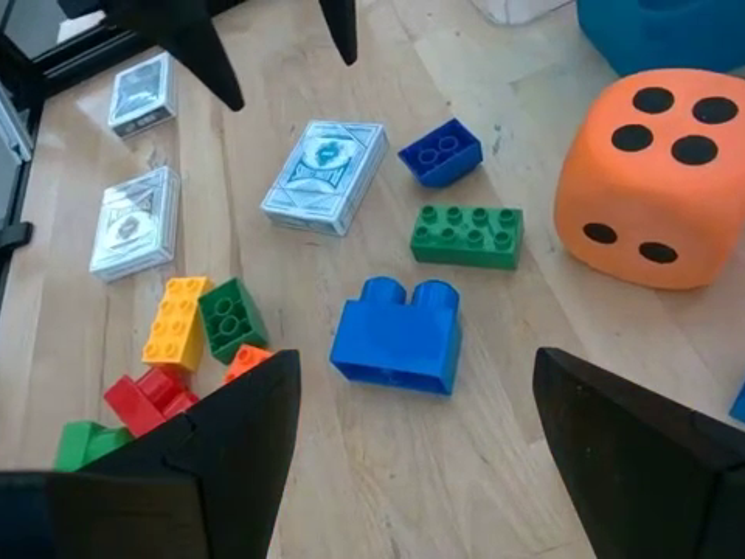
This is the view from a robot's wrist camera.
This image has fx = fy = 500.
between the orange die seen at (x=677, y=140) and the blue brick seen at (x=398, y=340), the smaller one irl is the blue brick.
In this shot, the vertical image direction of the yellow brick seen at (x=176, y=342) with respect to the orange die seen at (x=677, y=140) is down.
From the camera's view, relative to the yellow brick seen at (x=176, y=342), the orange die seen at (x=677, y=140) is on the right.
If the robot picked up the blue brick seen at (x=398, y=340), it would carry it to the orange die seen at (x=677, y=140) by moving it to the right in the frame.
